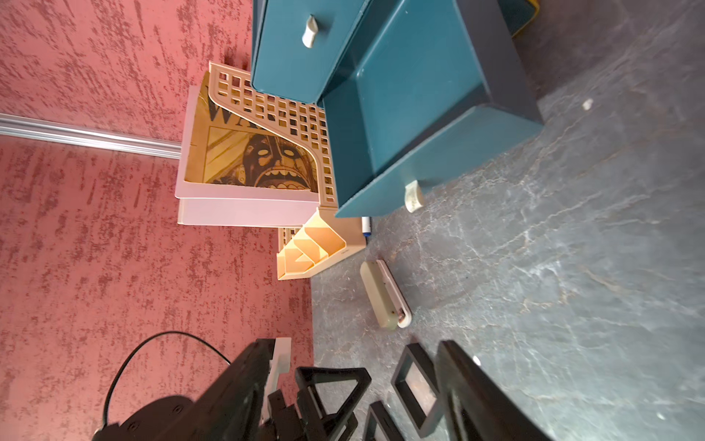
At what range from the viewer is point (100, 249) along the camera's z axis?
59.1cm

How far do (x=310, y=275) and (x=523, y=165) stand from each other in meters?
0.58

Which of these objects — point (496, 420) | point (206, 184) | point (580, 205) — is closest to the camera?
point (496, 420)

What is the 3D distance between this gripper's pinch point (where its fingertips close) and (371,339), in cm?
38.1

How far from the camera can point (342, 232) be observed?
1.496 feet

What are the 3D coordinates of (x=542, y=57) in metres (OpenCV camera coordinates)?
(0.178, -0.136, 0.225)

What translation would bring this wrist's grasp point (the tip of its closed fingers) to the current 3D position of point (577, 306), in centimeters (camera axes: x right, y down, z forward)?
(18.0, 1.5, 9.8)

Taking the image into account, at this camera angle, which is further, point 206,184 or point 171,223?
point 171,223

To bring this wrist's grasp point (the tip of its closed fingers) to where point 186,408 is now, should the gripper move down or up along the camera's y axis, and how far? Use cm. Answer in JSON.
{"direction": "down", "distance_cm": 8.8}

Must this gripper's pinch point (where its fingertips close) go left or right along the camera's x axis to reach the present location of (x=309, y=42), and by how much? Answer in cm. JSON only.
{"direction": "left", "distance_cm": 3.3}

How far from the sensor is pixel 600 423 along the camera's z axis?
17.8 cm

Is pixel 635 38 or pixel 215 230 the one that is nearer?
pixel 635 38

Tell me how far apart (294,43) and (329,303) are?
508mm

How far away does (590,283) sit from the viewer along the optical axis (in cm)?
18.7

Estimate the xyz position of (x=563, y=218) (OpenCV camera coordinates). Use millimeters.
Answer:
(179, 2, 204)

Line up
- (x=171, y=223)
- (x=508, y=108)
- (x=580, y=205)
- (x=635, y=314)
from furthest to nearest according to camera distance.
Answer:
(x=171, y=223), (x=580, y=205), (x=635, y=314), (x=508, y=108)

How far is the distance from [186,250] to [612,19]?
83.3cm

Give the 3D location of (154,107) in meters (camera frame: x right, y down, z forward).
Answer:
(-0.465, -0.244, 0.591)

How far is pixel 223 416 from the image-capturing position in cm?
6.6

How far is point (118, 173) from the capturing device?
65.5 centimetres

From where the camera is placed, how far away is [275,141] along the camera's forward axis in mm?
480

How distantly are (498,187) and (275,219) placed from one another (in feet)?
1.22

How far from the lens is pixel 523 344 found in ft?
0.74

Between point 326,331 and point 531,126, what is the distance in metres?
0.58

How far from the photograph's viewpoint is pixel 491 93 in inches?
5.10

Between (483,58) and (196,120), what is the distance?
0.46m

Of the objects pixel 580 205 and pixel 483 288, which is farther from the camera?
pixel 483 288
